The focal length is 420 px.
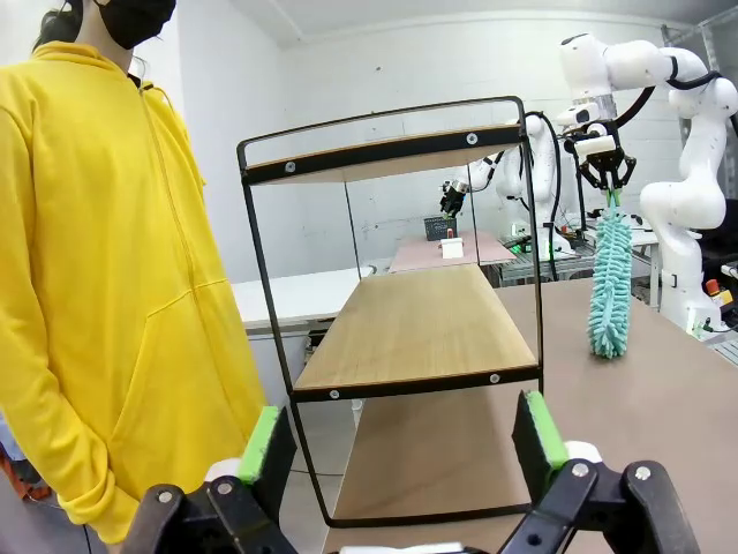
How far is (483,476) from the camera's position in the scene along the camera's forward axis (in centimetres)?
40.9

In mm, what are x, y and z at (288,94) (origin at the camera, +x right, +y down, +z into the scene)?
(-727, -1710, 3475)

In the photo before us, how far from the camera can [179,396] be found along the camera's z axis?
0.479 meters

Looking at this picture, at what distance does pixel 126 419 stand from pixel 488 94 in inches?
148.33

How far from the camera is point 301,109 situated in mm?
3509

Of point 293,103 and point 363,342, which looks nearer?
point 363,342

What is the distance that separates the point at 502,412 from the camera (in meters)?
0.525

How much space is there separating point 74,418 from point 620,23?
484.6cm

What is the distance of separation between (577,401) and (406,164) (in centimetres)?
40.7

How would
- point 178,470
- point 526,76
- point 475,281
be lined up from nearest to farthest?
point 178,470
point 475,281
point 526,76

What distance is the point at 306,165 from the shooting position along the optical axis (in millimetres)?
288

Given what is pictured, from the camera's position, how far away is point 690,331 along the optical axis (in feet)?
2.641

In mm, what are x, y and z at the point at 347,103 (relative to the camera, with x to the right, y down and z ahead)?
(-192, -1598, 3484)

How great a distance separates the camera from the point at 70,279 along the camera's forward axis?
0.370 meters

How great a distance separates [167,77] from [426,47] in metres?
2.525

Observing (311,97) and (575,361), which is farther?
(311,97)

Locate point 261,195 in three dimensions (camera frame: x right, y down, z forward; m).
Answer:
(-0.713, -0.578, 2.658)

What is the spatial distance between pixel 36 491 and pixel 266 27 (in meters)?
3.621

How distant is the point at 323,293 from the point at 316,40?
3.035 meters

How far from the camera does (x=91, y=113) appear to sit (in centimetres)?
38.4

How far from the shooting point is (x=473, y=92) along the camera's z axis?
340.5 centimetres

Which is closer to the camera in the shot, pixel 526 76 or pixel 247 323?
pixel 247 323

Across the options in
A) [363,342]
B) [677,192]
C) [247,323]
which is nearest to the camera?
[363,342]
